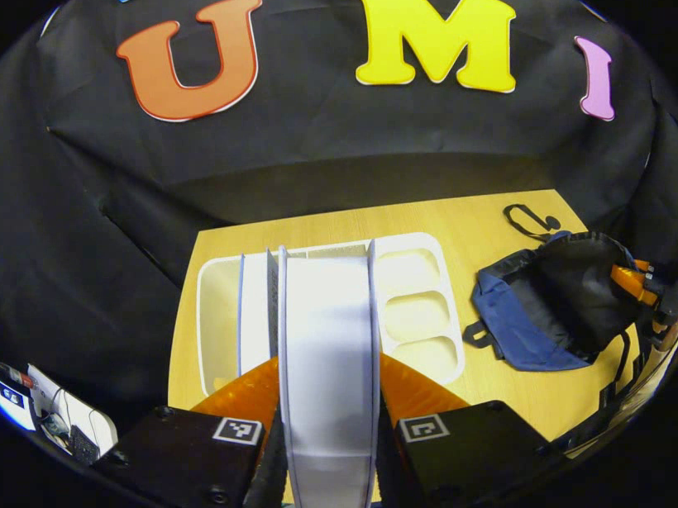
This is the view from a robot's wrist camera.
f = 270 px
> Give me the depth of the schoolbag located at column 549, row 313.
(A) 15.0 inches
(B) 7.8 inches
(A) 15.0 inches
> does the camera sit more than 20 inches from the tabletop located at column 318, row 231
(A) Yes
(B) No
(A) Yes
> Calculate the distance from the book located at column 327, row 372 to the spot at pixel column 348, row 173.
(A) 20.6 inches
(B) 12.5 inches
(A) 20.6 inches
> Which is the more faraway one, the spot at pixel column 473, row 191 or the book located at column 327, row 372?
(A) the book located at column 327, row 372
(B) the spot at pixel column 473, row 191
(B) the spot at pixel column 473, row 191
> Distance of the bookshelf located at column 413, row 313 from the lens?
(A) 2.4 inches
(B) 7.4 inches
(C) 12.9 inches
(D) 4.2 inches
(C) 12.9 inches
